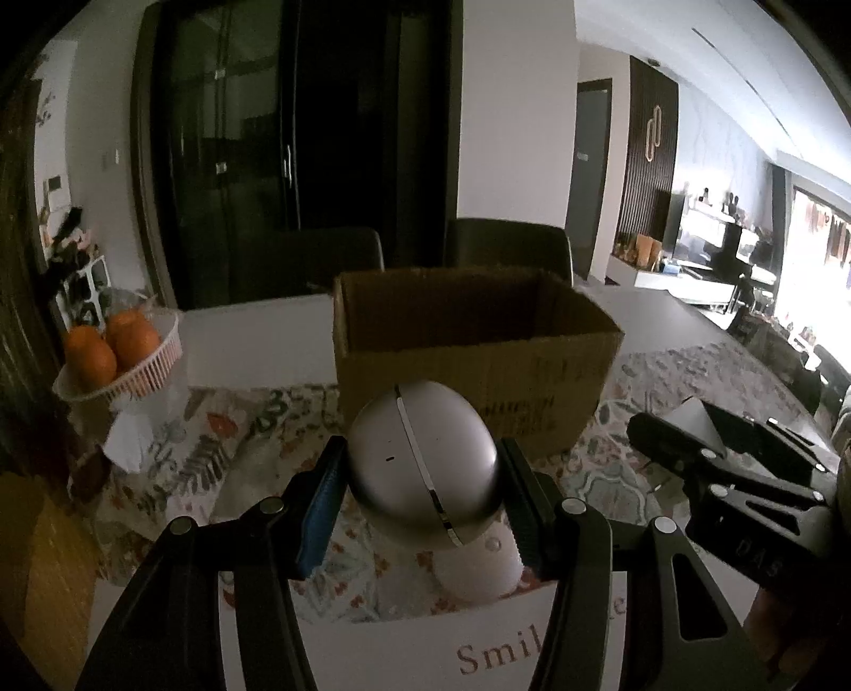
Query: Is a finger opening of 12cm wide enough for the grey ball?
A: Yes
B: No
Result: A
Query: What camera-frame translation would place the grey ball @ column 420, row 447 exactly where the cardboard box @ column 521, row 344 is (left/right, up/down, forward/back)?
A: left: 7cm, then down: 4cm, then forward: 11cm
B: right: 7cm, then up: 4cm, then forward: 11cm
C: right: 7cm, then down: 4cm, then forward: 11cm
D: left: 7cm, then up: 4cm, then forward: 11cm
Result: B
